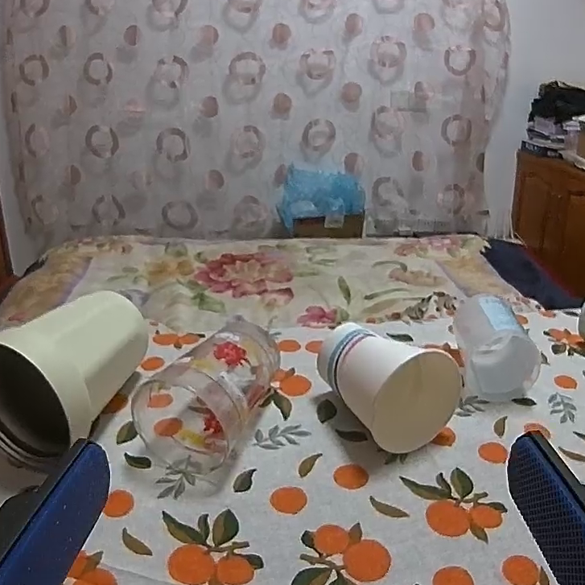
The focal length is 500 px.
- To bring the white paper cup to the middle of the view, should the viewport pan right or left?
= right
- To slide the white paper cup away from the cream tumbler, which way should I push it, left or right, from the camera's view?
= right
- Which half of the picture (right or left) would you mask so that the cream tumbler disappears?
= left
